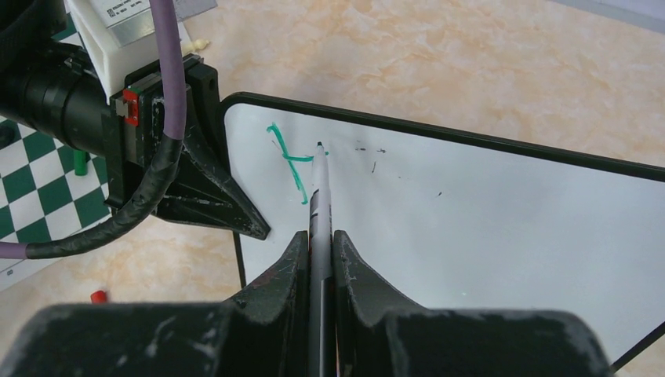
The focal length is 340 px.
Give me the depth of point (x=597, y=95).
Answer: Around 35.7 centimetres.
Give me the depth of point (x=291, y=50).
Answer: Around 41.3 centimetres.
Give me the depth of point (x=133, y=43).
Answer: Around 17.1 centimetres.
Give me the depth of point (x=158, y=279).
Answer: Around 35.8 centimetres.
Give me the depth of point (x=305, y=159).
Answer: Around 21.4 centimetres.
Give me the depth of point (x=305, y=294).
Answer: Around 7.9 centimetres.
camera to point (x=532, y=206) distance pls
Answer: Around 19.7 centimetres.
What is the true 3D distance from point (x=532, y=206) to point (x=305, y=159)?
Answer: Around 13.8 centimetres.
